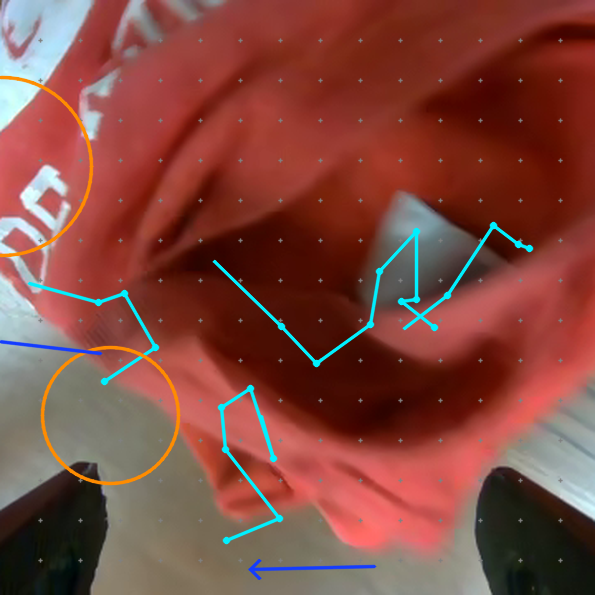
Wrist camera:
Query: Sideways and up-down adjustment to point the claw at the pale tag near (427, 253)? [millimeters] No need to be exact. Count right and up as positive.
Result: [37, 21]
